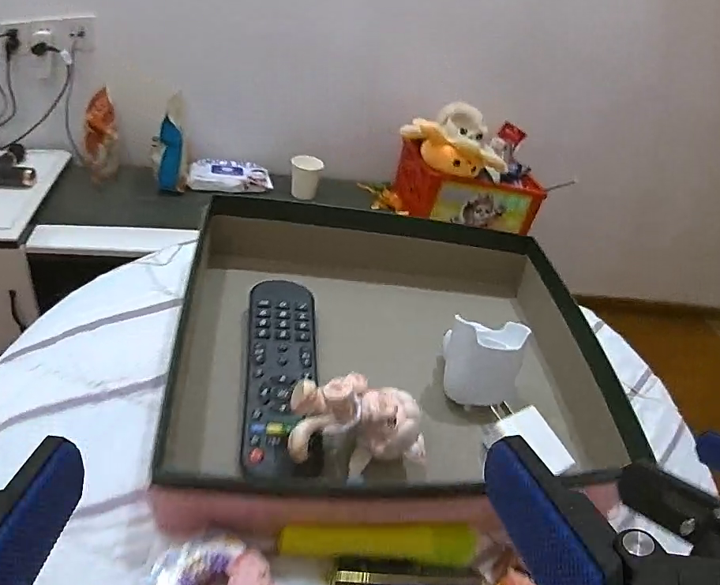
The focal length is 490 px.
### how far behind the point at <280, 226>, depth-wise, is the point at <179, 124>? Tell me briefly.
About 58.7 centimeters.

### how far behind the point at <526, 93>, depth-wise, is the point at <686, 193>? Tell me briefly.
About 33.7 centimeters.

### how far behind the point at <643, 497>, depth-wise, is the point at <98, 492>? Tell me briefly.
About 6.8 centimeters.

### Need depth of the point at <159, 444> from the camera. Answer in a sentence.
Its depth is about 19.2 centimeters.

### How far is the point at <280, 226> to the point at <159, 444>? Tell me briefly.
Estimated: 22.0 centimeters.

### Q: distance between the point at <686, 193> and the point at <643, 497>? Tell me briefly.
About 188.0 centimeters apart.

